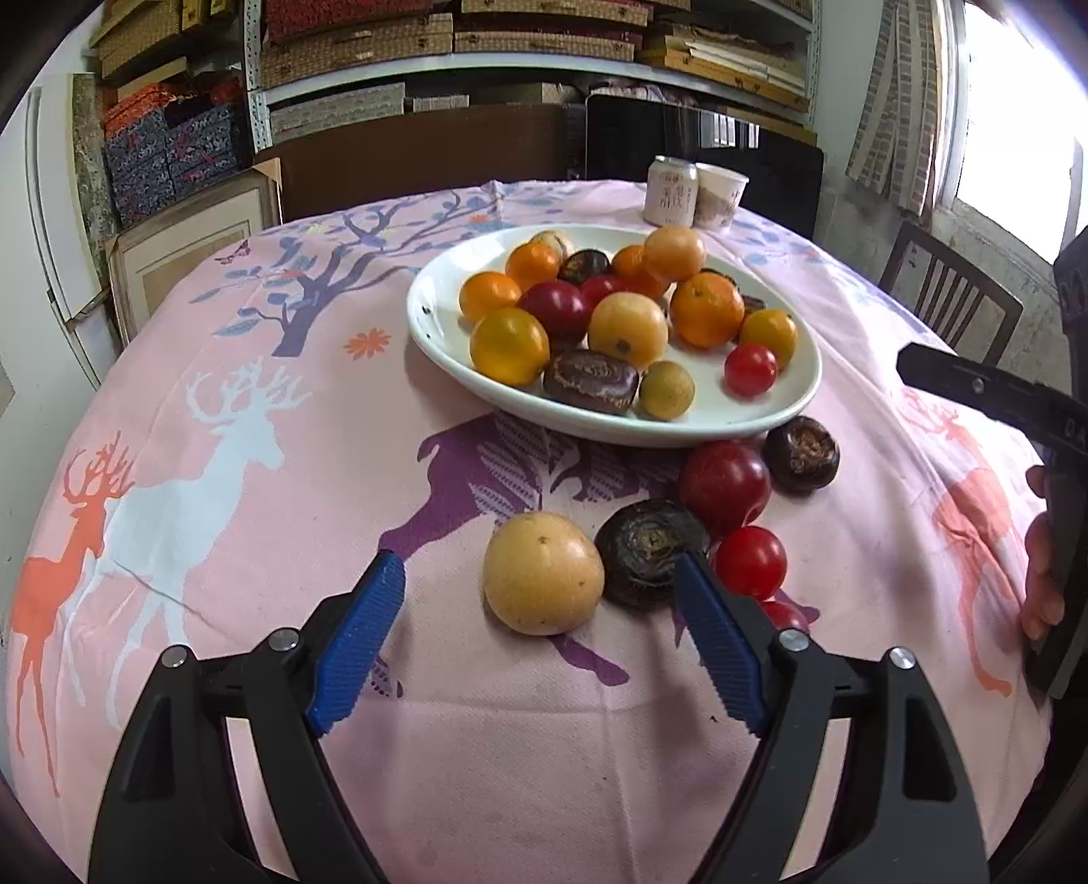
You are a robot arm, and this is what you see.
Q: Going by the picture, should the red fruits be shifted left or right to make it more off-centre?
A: right
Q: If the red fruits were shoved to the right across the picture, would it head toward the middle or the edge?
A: the edge
